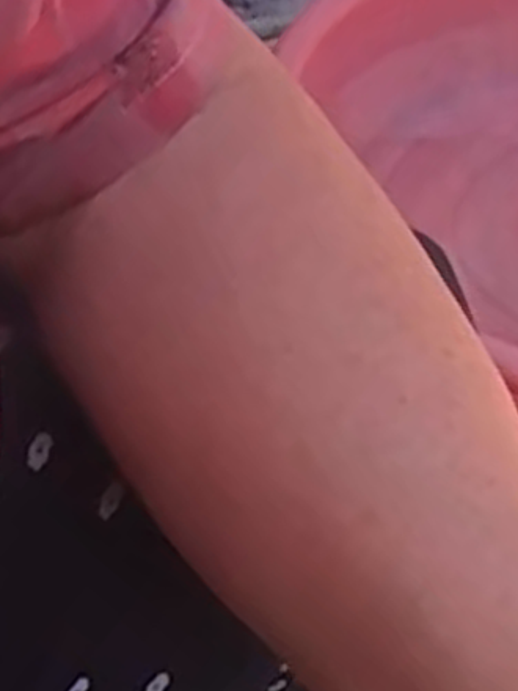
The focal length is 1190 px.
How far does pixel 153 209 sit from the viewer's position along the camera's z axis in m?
0.269

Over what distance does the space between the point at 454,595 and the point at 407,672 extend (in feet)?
0.062

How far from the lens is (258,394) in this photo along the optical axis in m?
0.260

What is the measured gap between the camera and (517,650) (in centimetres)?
24.3

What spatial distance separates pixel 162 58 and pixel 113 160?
0.084ft

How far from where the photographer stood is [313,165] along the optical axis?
273mm

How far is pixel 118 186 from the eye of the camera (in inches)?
10.72

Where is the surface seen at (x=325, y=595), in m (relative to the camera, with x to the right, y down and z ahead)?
(0.014, 0.053, 0.256)

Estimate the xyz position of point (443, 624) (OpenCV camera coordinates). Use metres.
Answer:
(0.038, 0.057, 0.247)

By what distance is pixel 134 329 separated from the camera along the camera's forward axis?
27.2 cm

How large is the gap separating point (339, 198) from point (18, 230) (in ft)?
0.256

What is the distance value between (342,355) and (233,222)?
39 mm

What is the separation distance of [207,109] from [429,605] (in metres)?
0.121

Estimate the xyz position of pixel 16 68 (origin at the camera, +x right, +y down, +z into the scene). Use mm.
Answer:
(-51, -58, 250)

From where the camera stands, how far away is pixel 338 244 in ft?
0.869

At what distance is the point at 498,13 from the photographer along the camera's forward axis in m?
1.082

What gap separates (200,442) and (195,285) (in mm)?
35

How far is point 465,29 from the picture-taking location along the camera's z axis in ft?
3.613
